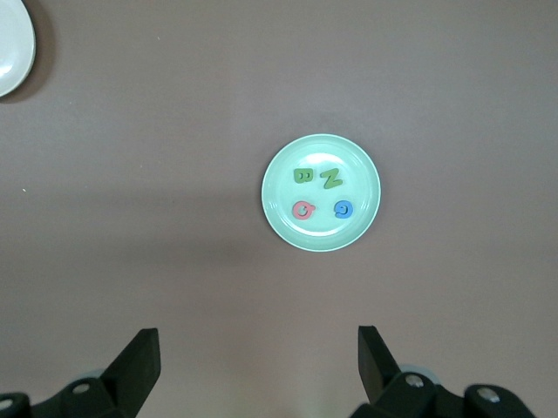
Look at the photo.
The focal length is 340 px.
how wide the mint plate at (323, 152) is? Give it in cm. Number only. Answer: 19.8
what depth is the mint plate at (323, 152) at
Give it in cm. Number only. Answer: 57.0
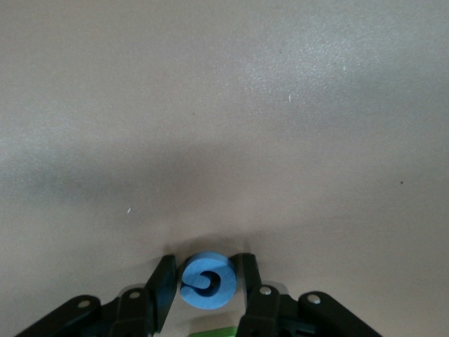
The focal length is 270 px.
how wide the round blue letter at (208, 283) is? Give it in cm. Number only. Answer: 3.1
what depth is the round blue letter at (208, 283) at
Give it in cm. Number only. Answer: 15.1
